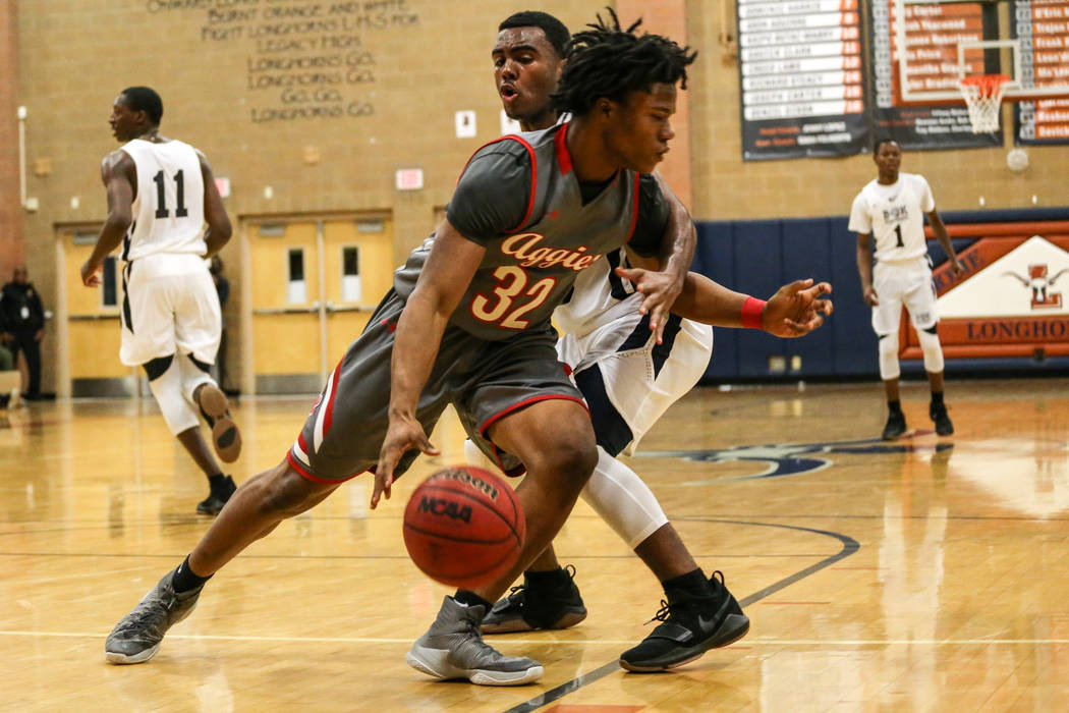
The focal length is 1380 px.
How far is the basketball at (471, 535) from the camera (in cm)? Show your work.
Opposite edges: (463, 465), (463, 589)
Real size ≈ 26.2 cm
Apparent size = 589 - 465 = 124 px
Distance from the camera = focal length × real size / apparent size = 1380 × 26.2 / 124 = 291.6 cm
